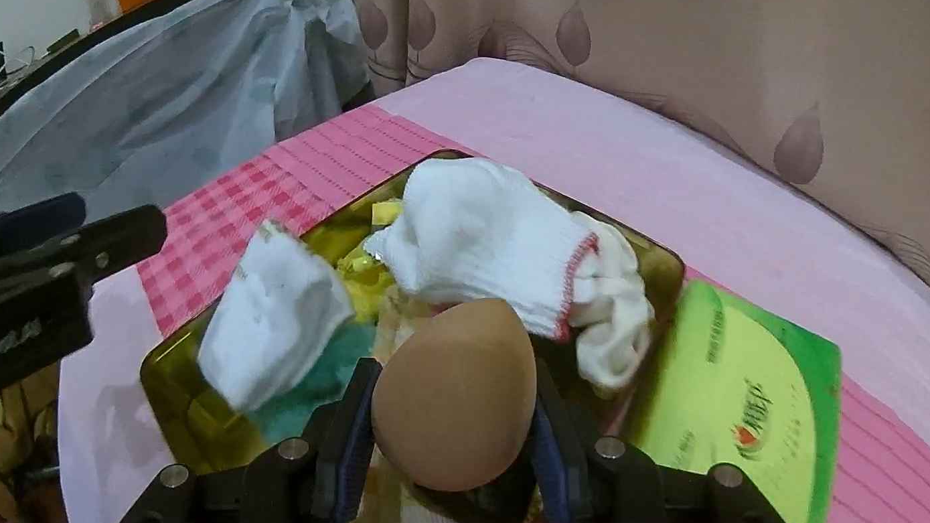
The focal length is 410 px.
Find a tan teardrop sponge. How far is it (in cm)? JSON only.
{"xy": [453, 396], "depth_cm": 8.7}
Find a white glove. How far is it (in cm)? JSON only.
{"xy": [487, 239], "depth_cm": 15.6}
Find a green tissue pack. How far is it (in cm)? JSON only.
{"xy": [748, 406], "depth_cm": 11.7}
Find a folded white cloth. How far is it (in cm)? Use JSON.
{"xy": [276, 323], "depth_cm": 16.4}
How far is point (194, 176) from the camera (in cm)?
66.8
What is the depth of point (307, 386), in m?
0.17
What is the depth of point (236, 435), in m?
0.18
